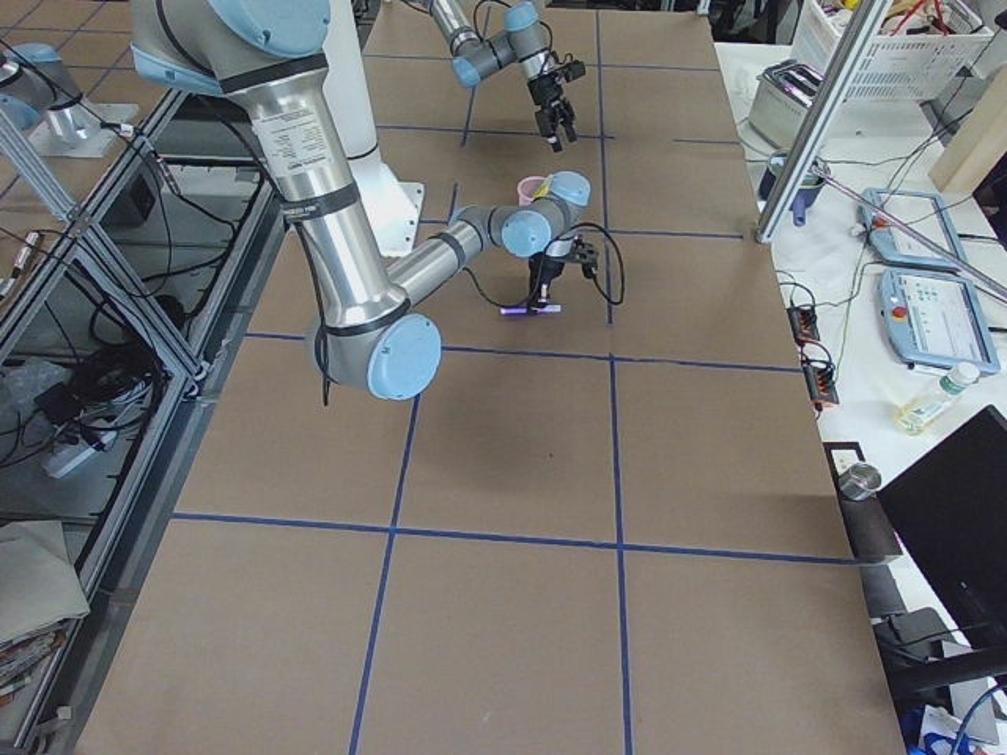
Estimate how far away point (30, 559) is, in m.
1.637
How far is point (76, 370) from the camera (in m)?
2.026
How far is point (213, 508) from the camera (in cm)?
104.6
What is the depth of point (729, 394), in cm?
119.0
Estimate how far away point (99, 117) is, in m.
1.744
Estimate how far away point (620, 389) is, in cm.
119.4
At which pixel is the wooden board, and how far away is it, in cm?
(977, 142), 159.4 cm
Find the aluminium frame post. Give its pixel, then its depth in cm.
(815, 145), 120.0 cm
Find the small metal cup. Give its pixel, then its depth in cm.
(859, 482), 108.9 cm
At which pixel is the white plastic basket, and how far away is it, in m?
(921, 49), 1.844 m
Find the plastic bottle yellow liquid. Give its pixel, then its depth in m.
(916, 412), 1.207 m
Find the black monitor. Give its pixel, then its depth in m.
(946, 513), 0.860 m
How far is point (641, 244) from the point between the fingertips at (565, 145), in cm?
30.8
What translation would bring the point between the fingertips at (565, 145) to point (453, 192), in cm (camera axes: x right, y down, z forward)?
-28.6, 8.1, 11.9
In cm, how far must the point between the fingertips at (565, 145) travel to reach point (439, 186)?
35.6
